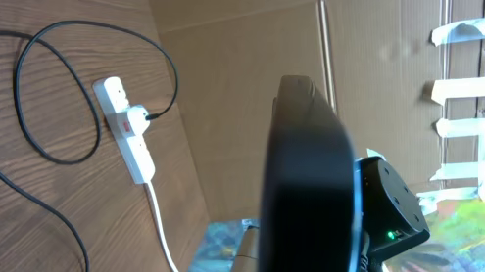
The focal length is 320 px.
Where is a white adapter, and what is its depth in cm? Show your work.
Position in the image: (127, 122)
Edge pixels: (109, 78), (152, 174)
Apparent span = √((152 - 109)² + (174 - 78)²) = 105 px
Real span ≈ 20.1 cm
Depth = focal length × real span / apparent span = 320 × 20.1 / 105 = 61.3 cm
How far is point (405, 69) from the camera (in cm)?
86.2
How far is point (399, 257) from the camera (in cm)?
110.7
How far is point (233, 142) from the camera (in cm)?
96.6
